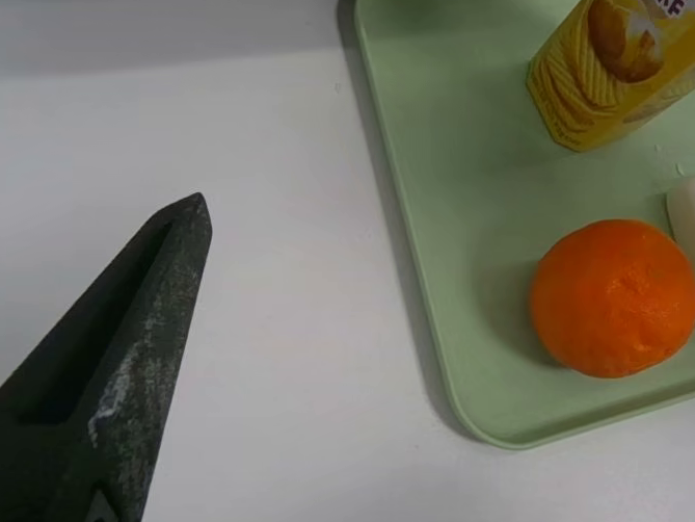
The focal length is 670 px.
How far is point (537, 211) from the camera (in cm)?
36.5
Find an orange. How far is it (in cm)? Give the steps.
Location: (615, 294)
Endpoints: (539, 336), (687, 262)
Span in the image = sqrt((687 - 539)**2 + (336 - 262)**2) = 165 px
Actual span ~ 7.3 cm
Depth = focal length * actual span / span in the image = 670 * 7.3 / 165 = 29.6 cm
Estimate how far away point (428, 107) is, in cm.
36.4
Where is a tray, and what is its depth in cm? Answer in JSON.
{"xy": [500, 190], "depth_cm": 36.2}
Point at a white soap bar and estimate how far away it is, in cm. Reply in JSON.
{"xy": [689, 211], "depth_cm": 36.7}
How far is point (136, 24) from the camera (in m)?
0.34
